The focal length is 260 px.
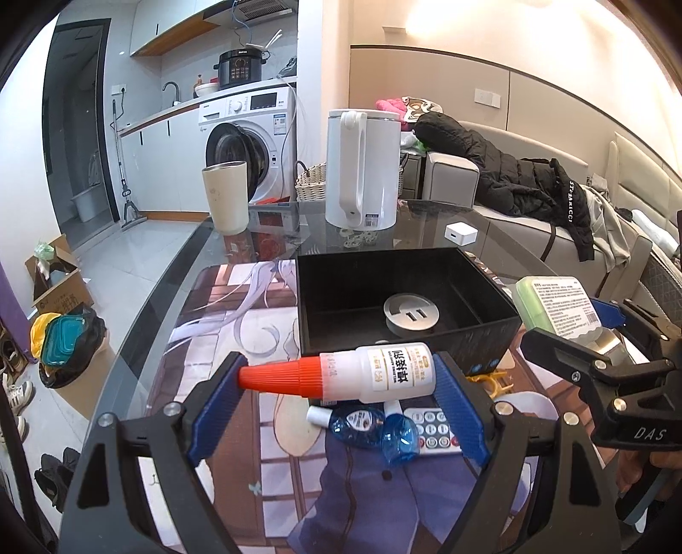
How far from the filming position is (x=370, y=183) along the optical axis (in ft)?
1.402

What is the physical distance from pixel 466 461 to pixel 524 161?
1415 mm

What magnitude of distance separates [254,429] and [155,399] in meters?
0.102

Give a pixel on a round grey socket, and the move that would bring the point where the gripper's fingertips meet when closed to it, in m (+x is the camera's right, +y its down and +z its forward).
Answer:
[411, 315], offset (0.072, -0.003, 0.121)

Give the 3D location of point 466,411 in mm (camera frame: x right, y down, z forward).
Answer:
(43, 43, 74)

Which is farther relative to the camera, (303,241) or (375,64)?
(375,64)

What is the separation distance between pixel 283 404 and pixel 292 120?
1.261m

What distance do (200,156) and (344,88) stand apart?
0.988m

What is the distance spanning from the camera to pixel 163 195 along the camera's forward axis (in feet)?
5.352

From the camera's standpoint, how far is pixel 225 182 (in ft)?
1.285

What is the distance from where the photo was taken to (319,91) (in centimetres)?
97.8

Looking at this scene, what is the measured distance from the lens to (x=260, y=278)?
33.5 centimetres

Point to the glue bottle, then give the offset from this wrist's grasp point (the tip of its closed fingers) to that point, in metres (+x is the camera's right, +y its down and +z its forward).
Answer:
(362, 375), offset (0.009, 0.002, -0.031)

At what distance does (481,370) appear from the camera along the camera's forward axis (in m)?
0.202

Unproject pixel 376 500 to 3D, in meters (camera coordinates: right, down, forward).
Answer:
(0.024, 0.142, 0.127)

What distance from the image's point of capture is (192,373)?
0.673 ft

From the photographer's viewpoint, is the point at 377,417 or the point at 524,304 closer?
the point at 524,304

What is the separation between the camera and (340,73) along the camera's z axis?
1134 mm

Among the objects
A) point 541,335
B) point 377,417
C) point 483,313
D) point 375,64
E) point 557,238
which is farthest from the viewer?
point 375,64
